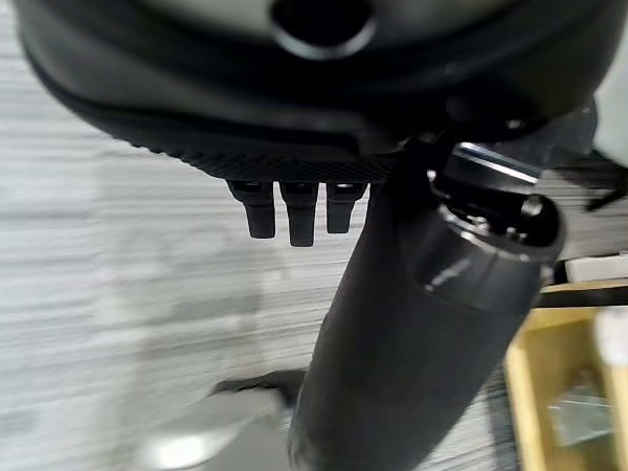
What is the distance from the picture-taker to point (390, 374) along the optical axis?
0.061 meters

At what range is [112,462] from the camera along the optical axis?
1.558 ft

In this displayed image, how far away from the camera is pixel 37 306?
1.593ft

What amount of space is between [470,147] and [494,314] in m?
0.028

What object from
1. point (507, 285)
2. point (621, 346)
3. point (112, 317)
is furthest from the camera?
point (112, 317)

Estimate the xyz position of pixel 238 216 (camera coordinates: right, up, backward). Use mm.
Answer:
(-134, 33, -573)

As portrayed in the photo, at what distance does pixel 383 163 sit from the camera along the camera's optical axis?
0.240 feet

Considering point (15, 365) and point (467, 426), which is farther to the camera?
point (467, 426)

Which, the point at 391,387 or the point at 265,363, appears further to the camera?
the point at 265,363

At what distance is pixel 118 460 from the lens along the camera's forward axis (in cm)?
47.7

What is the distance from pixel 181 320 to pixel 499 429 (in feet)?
2.245

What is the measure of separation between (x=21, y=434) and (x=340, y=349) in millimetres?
630

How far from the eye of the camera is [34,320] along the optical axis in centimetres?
48.2

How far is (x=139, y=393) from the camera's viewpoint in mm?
499

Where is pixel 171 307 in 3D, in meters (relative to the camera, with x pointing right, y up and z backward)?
(-0.233, -0.119, -0.529)

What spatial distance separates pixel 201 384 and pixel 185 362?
0.147 feet

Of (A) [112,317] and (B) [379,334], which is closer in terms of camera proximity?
(B) [379,334]

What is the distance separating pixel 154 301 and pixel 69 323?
11.8 centimetres

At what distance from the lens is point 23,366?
47.0 centimetres

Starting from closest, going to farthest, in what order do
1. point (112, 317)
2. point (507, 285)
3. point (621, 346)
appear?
point (507, 285)
point (621, 346)
point (112, 317)

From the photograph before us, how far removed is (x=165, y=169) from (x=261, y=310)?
292 millimetres

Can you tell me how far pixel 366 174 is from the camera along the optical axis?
0.079 meters

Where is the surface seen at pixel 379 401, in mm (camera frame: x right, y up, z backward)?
(14, -35, -65)
